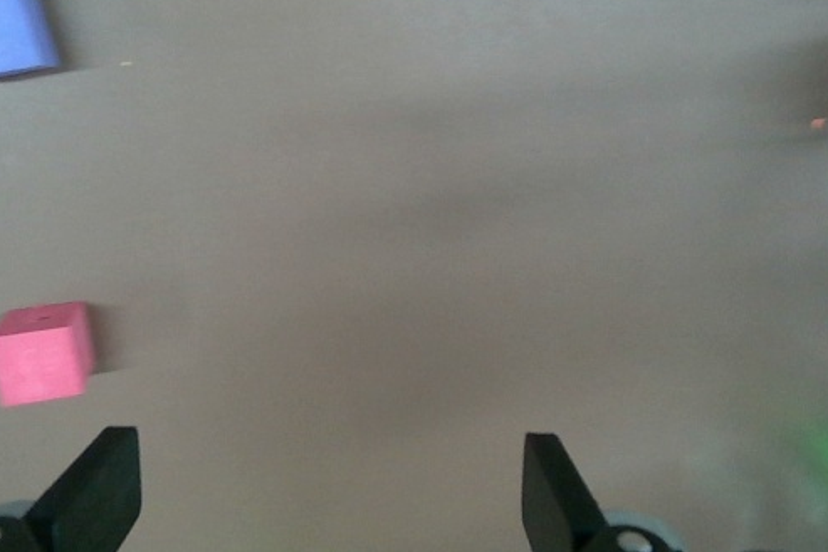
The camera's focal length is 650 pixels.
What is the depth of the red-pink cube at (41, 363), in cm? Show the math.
Physical span ~ 7.6 cm
Edge pixels: (33, 308), (47, 399)
Apparent span = sqrt((47 - 33)**2 + (399 - 308)**2) = 92 px
Distance = focal length * physical span / apparent span = 650 * 7.6 / 92 = 53.7 cm
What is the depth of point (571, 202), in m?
0.663
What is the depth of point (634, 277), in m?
0.703
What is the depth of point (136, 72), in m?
0.533
